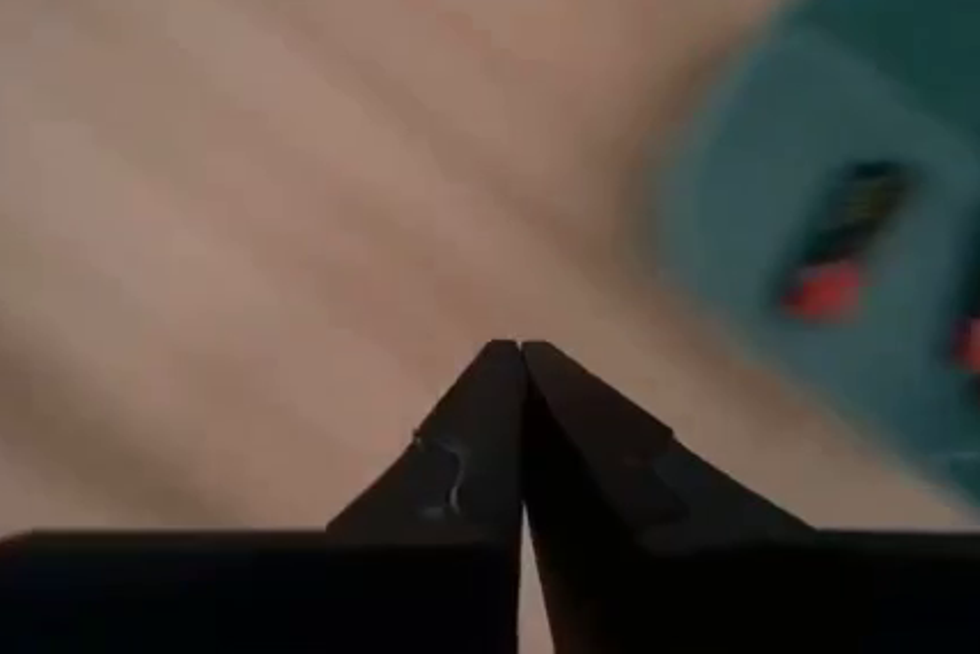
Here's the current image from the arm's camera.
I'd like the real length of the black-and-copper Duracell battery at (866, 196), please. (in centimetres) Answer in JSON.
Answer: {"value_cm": 5.1}
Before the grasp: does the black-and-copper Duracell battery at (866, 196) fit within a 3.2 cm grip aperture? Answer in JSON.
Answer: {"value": true}
